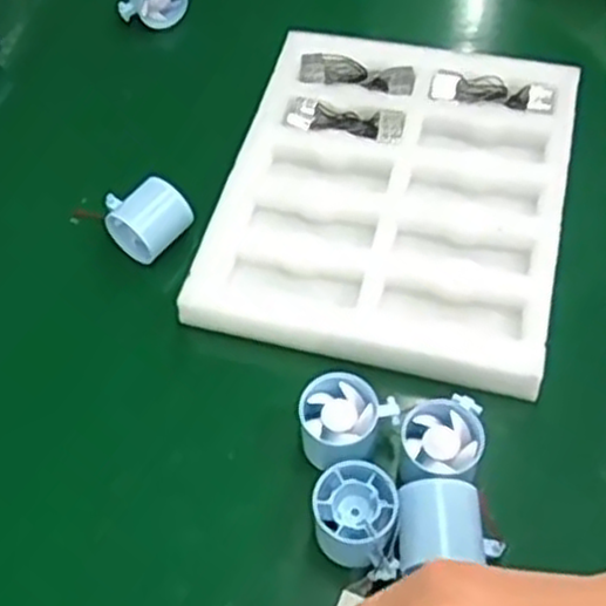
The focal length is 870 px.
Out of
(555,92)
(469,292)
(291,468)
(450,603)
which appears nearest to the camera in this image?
(450,603)

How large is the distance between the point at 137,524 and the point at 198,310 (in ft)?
0.541

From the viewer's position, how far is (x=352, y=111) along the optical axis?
0.798 metres

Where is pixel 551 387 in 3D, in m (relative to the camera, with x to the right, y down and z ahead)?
(0.185, 0.063, 0.658)

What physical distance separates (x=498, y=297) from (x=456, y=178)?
128 millimetres

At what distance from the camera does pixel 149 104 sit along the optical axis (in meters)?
0.948

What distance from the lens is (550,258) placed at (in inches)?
27.22

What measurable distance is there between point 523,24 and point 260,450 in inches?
24.91

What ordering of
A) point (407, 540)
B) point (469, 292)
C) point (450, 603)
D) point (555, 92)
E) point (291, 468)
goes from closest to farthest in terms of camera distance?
1. point (450, 603)
2. point (407, 540)
3. point (291, 468)
4. point (469, 292)
5. point (555, 92)

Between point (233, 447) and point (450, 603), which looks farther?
point (233, 447)

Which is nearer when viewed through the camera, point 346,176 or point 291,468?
point 291,468

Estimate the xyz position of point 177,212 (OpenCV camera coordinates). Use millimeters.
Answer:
(-108, -77, 742)

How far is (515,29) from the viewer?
3.333 feet

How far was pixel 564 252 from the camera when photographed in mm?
699

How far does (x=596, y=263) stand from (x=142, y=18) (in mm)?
543

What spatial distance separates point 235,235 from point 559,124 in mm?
303

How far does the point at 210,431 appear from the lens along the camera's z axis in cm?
65.5

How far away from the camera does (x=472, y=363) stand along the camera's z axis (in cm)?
65.2

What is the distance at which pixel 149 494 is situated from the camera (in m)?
0.646

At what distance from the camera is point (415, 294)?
705 millimetres

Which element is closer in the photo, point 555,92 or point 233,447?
point 233,447

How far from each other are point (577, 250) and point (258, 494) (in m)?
0.319

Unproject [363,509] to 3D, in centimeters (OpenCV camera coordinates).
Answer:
(4.0, 13.5, 58.0)
